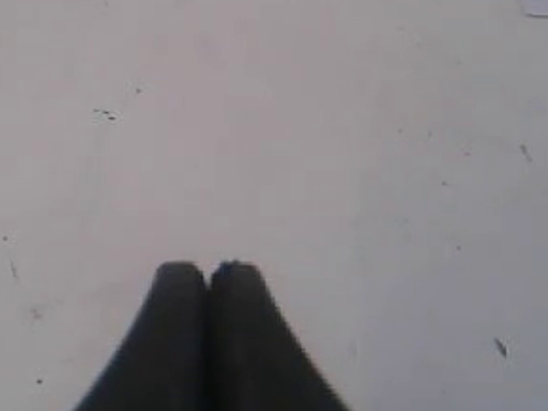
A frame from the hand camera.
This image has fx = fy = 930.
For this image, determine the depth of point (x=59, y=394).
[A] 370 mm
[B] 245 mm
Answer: [B]
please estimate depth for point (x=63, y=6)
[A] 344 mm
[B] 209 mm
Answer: [A]
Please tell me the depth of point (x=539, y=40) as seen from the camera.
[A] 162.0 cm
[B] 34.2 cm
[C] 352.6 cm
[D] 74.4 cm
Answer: [B]
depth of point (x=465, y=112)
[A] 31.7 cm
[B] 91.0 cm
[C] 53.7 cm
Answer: [A]
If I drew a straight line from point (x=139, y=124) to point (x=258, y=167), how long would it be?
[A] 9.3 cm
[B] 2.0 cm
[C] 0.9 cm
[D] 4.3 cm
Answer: [D]
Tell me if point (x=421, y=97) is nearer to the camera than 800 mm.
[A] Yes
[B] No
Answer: [A]
